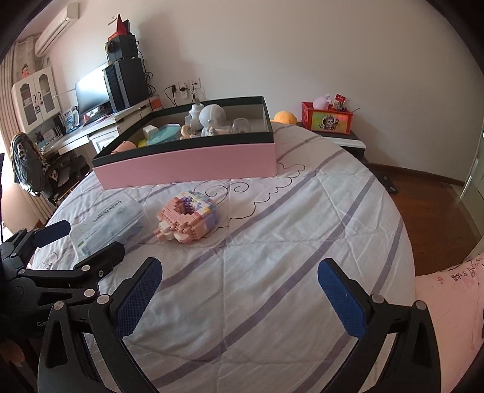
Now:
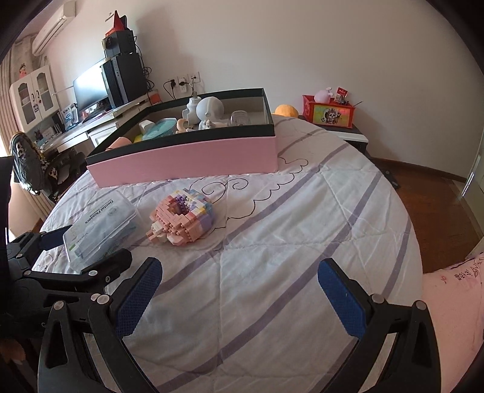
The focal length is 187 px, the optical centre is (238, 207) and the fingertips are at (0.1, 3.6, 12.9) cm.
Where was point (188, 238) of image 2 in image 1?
[193, 236]
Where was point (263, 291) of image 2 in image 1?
[264, 284]
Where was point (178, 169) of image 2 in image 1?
[181, 173]
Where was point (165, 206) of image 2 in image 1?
[171, 206]
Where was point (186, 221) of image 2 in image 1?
[192, 220]
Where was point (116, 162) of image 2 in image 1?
[121, 165]
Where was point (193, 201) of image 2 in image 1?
[198, 202]
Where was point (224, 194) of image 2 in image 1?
[226, 196]
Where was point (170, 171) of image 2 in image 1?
[174, 175]
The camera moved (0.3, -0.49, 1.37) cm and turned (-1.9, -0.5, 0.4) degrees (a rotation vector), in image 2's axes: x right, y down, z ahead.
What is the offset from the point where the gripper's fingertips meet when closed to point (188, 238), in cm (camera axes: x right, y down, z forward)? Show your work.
Match in image 1: (193, 236)
Lens distortion: small
With the camera's turn undone = (193, 236) rotated by (1.9, 0.5, -0.4) degrees = (195, 230)
Disparity in y = 230 - 238 = -8 px, too small to triangulate
Estimated depth: about 14.9 cm
Right of the camera: about -4.1 cm
Down from the camera: about 2.6 cm
Offset = (right, down, depth) - fingertips = (-4.1, 2.6, 14.9) - (0.1, 3.6, 12.9) = (-4.2, -1.0, 2.0) cm
Is that point where the fingertips would close? no
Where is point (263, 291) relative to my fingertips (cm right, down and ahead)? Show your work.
Match in image 1: (264, 284)
Lens distortion: too large to triangulate
Estimated depth: about 11.7 cm
Right of the camera: about 1.7 cm
Down from the camera: about 5.8 cm
Offset = (right, down, depth) - fingertips = (1.7, 5.8, 11.7) - (0.1, 3.6, 12.9) = (1.6, 2.2, -1.2) cm
Is that point where the fingertips would close? maybe
